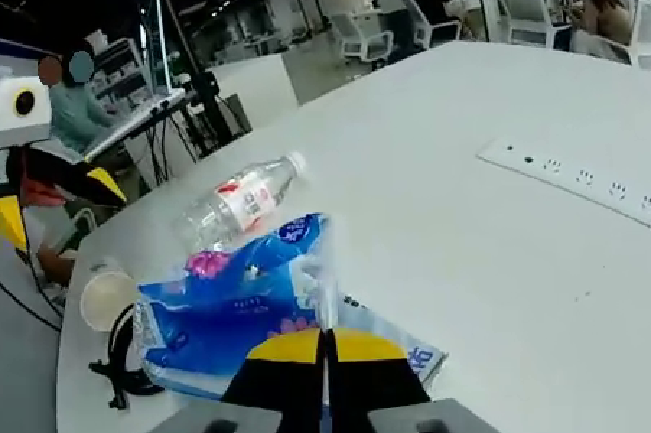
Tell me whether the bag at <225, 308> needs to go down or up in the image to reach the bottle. up
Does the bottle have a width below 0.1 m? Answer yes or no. yes
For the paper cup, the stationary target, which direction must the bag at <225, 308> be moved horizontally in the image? left
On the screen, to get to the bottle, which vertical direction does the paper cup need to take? up
